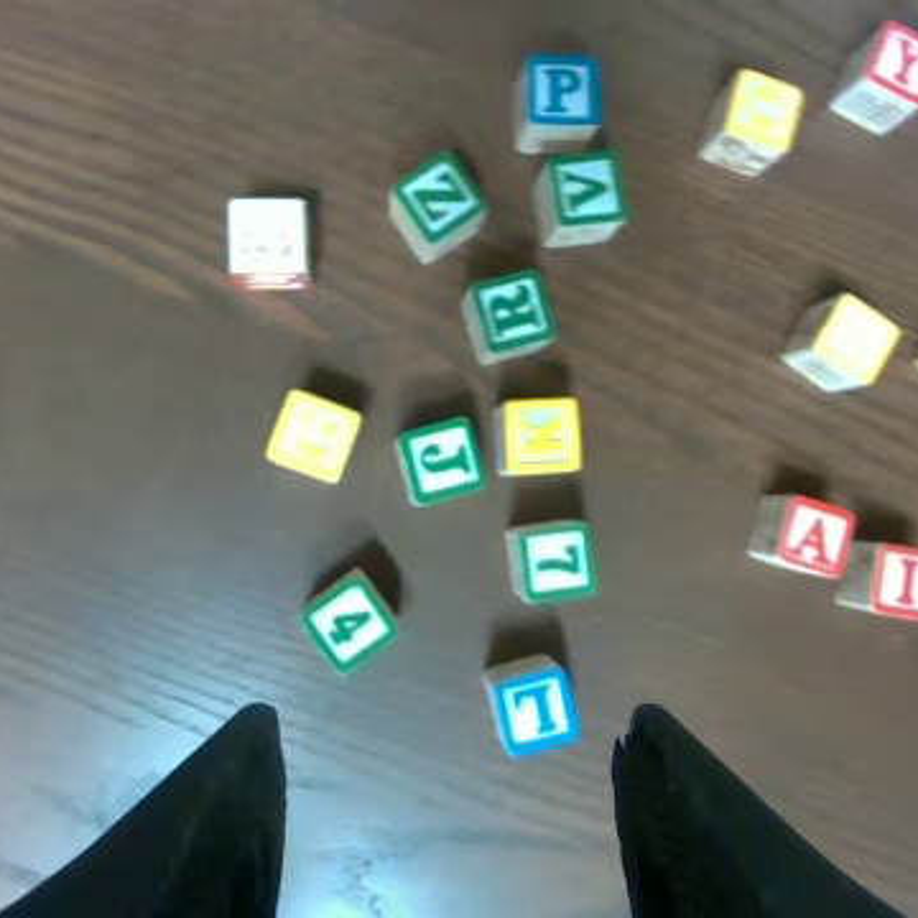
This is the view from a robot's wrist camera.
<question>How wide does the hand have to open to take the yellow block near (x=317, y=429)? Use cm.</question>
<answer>3.1 centimeters.</answer>
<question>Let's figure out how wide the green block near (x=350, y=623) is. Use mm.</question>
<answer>32 millimeters.</answer>
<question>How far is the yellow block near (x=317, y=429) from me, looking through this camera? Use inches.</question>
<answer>13.0 inches.</answer>
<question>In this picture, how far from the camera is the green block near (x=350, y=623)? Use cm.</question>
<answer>32.8 centimeters.</answer>
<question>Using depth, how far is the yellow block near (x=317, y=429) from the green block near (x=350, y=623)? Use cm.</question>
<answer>7.8 centimeters.</answer>
